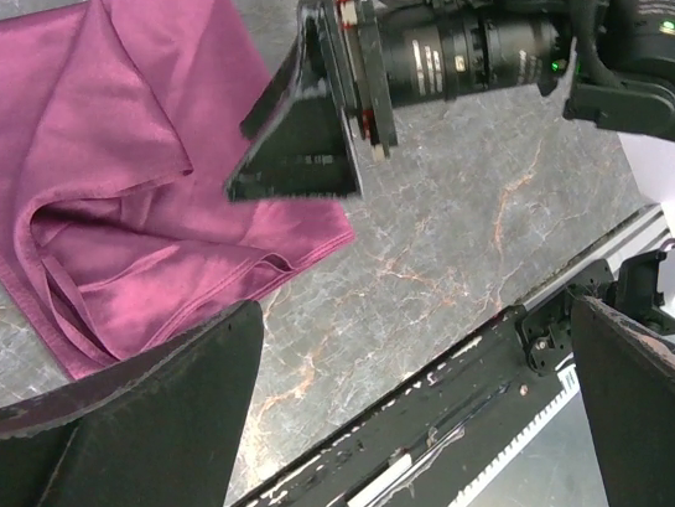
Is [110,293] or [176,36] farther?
[176,36]

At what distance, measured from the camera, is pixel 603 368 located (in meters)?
0.113

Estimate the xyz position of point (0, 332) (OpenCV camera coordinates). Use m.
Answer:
(-0.196, 0.046, 0.349)

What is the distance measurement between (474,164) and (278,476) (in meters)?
0.368

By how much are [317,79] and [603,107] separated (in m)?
0.146

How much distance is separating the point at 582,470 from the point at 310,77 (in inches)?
21.72

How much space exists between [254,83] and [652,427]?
0.427 m

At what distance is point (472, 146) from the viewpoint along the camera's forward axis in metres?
0.579

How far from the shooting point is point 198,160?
0.424 metres

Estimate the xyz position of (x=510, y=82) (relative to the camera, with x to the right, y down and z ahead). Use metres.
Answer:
(0.095, -0.094, 0.280)

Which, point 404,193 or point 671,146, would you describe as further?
point 671,146

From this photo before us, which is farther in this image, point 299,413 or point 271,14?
point 271,14

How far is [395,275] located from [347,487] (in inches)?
7.26

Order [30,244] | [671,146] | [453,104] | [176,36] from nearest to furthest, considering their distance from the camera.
[30,244] → [176,36] → [453,104] → [671,146]

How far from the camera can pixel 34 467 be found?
0.221 feet

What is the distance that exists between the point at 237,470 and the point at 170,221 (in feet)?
0.607

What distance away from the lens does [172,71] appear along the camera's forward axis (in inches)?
16.73

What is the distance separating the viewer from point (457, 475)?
49.4cm

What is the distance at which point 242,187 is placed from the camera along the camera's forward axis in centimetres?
30.6

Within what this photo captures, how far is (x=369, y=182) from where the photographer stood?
1.647 ft

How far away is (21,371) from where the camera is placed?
0.351 meters

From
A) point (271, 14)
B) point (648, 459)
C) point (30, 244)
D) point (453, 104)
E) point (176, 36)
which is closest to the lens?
point (648, 459)

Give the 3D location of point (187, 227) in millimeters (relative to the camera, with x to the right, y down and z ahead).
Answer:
(-107, -19, 412)
